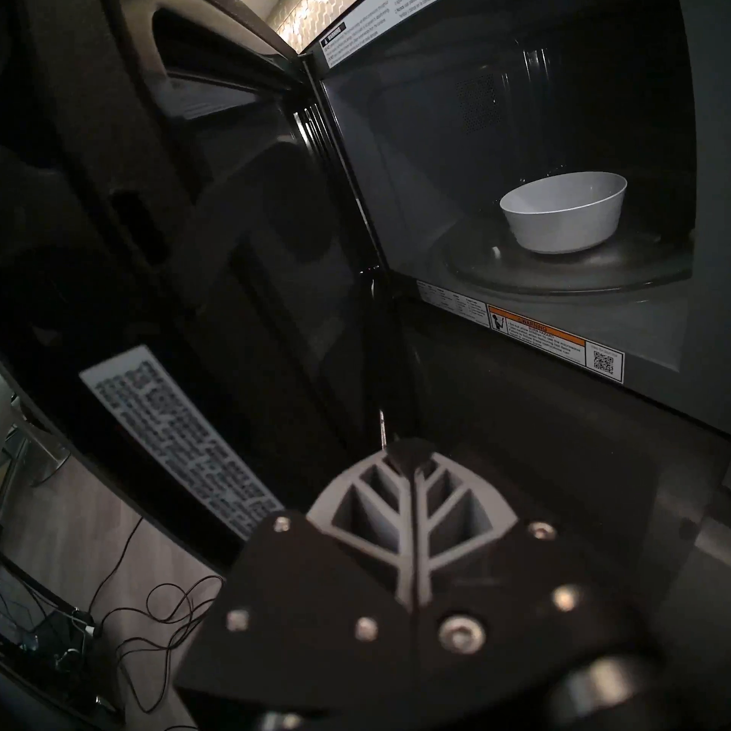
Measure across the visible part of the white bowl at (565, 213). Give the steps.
Real span: about 10.0 cm
Opposite edges: (508, 222), (622, 205)
Span in the image = sqrt((622 - 508)^2 + (222 - 205)^2) = 115 px
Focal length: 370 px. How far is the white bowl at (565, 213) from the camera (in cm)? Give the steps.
Distance = focal length * real span / span in the image = 370 * 10.0 / 115 = 32.2 cm
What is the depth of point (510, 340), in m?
0.358
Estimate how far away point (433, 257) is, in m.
0.455
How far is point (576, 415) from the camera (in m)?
0.262
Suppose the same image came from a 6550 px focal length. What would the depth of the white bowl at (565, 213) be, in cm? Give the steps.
Distance = focal length * real span / span in the image = 6550 * 10.0 / 115 = 569.6 cm
